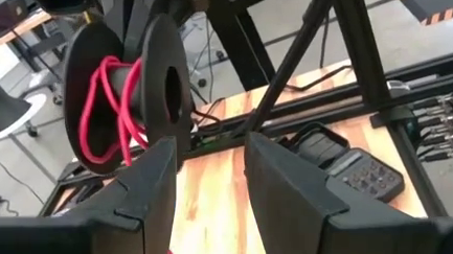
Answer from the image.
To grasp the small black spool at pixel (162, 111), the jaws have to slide left.
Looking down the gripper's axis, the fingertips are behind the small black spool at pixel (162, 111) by 3.0 centimeters.
